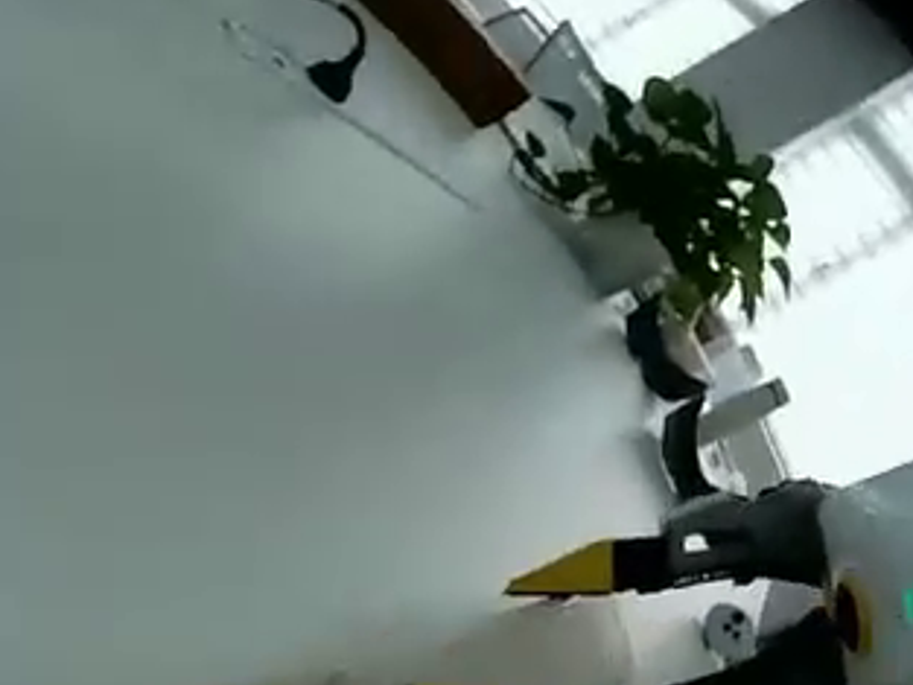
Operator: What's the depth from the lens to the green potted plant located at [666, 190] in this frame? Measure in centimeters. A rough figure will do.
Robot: From the lens, the green potted plant located at [666, 190] is about 82 centimeters away.
